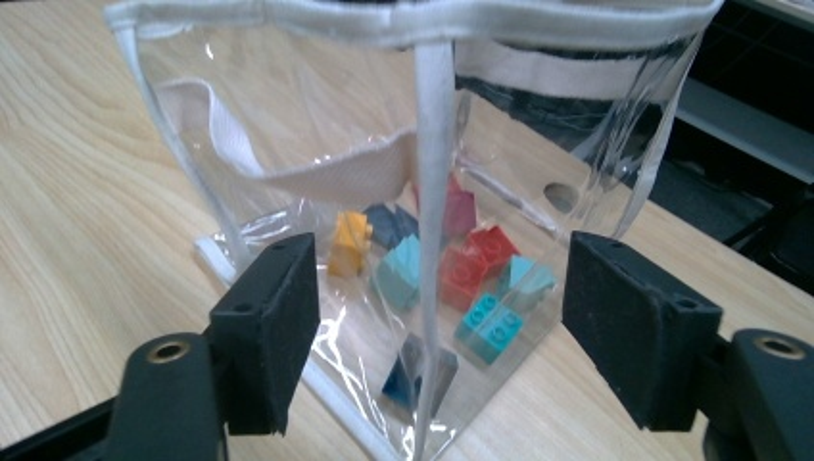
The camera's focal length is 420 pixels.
- If the image is covered over from the top downward, is the red block at (486, 242) hidden before the small teal plastic brick at (490, 325)?
- yes
- If you index the photo as a matrix with rows counted from the top, does the small teal plastic brick at (490, 325) sit in an earlier row than the red block at (486, 242)?
- no
